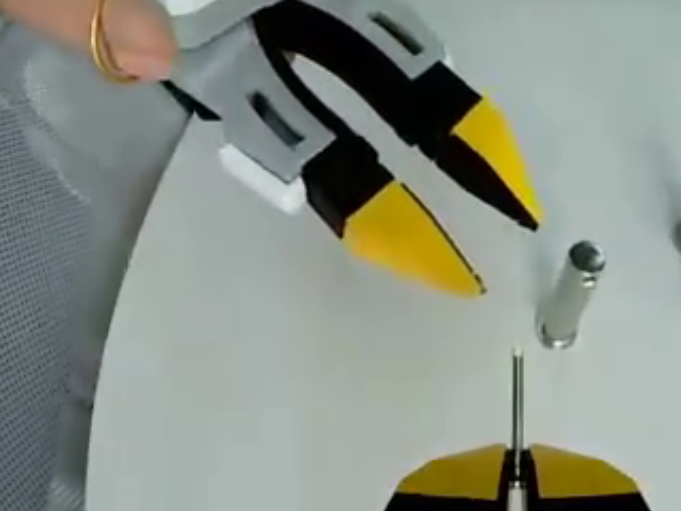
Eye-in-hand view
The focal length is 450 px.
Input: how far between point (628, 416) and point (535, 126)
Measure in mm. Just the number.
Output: 185
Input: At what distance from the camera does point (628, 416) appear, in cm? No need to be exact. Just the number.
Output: 15
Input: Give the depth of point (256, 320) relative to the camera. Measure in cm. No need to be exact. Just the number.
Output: 22
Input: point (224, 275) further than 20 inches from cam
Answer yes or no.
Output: No
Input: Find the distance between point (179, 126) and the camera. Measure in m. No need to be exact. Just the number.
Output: 0.34
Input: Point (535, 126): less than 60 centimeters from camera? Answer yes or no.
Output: Yes
